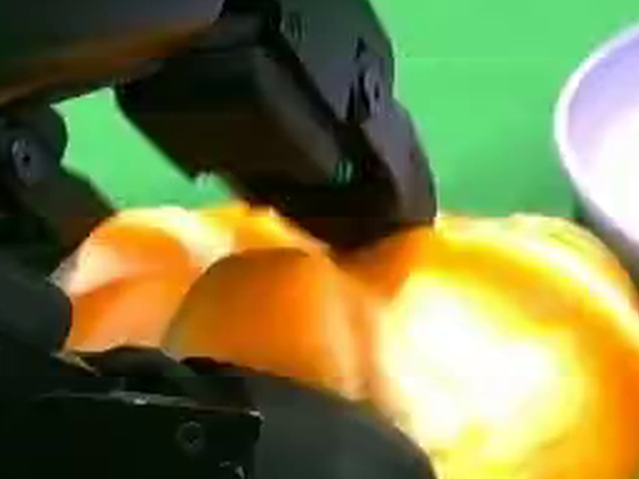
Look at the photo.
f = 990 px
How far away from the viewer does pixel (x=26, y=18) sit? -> Roughly 2.7 in from the viewpoint.
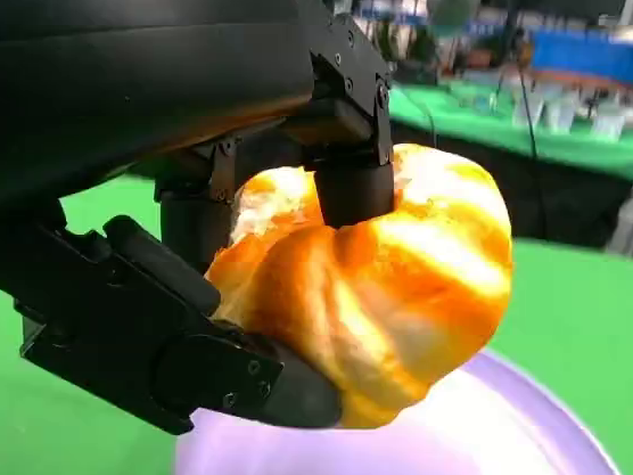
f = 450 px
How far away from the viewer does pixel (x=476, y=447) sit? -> Roughly 9.1 in from the viewpoint.
